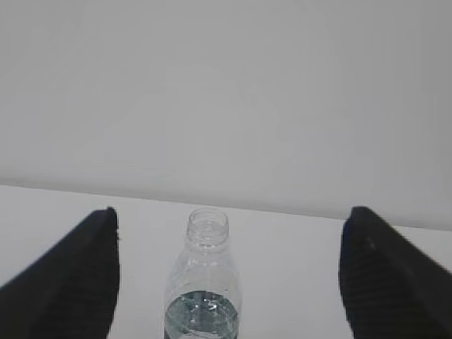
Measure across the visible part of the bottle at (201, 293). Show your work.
Real size ~ 5.4 cm
Edge pixels: (166, 291), (240, 296)
Apparent size = sqrt((240 - 166)**2 + (296 - 291)**2) = 74 px
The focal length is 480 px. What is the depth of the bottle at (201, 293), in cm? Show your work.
Depth = focal length * real size / apparent size = 480 * 5.4 / 74 = 35.0 cm
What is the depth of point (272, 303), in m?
0.496
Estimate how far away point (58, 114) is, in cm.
62.6
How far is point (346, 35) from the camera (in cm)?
54.6
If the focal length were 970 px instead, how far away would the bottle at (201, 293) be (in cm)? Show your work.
Depth = focal length * real size / apparent size = 970 * 5.4 / 74 = 70.8 cm
